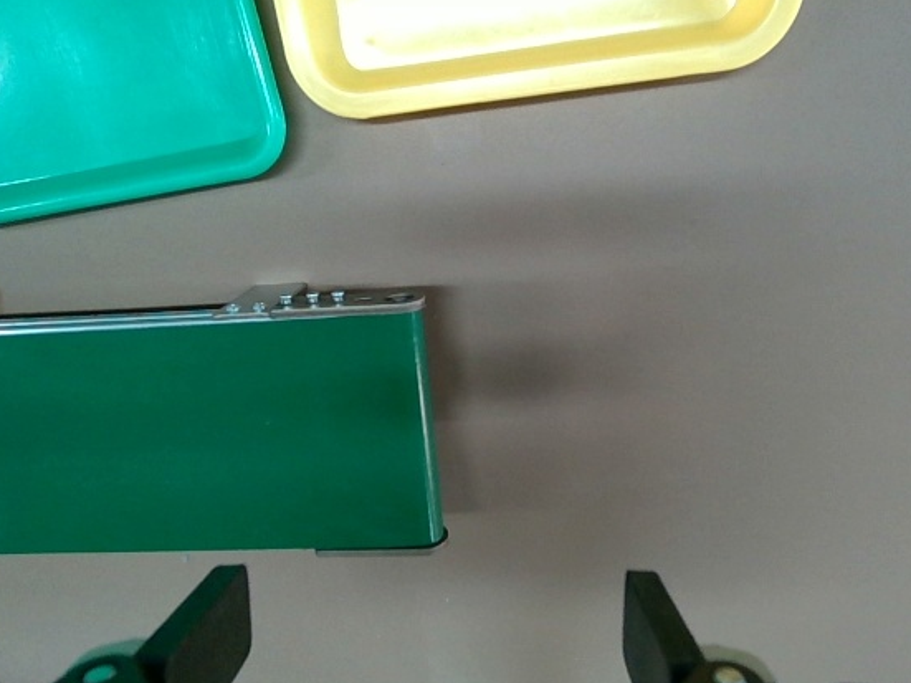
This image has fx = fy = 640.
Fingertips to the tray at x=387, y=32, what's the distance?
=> Around 30.7 centimetres to the tray at x=387, y=32.
